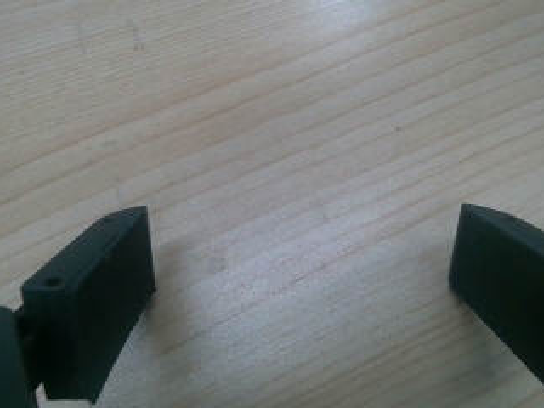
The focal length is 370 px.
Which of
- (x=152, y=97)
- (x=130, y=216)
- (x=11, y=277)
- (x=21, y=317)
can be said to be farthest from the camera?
(x=152, y=97)

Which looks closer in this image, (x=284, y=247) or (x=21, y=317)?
(x=21, y=317)

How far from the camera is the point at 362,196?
0.12 metres

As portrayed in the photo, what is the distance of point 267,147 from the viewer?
123 millimetres

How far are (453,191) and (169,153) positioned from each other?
0.09 m

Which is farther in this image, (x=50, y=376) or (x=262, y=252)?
(x=262, y=252)

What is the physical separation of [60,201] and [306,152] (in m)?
0.08

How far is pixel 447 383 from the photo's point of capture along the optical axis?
3.70 inches

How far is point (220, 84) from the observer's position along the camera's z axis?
0.13m

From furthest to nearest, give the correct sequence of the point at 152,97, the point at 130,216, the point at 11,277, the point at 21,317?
1. the point at 152,97
2. the point at 11,277
3. the point at 130,216
4. the point at 21,317

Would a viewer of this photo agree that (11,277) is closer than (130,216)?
No

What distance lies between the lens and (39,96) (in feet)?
0.43

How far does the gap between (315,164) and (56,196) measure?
8.4cm

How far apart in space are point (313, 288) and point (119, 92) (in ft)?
0.32

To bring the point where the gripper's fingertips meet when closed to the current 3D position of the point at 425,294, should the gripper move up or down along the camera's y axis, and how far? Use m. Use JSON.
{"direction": "down", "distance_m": 0.018}

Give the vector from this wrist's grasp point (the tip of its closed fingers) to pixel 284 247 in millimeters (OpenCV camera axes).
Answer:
(-3, 5, -5)

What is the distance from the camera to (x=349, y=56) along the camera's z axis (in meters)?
0.14

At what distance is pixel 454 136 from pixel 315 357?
0.277 ft

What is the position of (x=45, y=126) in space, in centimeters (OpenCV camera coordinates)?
(-8.0, -2.7, 12.7)

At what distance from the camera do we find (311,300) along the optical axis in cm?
10.2

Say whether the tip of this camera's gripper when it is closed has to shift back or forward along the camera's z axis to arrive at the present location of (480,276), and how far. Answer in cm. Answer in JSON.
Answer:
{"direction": "back", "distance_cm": 3.1}

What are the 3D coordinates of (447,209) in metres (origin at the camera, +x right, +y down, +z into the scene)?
(0.053, 0.002, 0.113)

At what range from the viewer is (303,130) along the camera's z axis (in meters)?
0.13

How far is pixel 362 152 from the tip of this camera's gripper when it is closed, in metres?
0.04

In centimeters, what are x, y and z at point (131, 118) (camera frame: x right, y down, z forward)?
(-4.9, -3.0, 12.8)

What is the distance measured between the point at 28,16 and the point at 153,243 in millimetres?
119

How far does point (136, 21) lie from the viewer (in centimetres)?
14.8
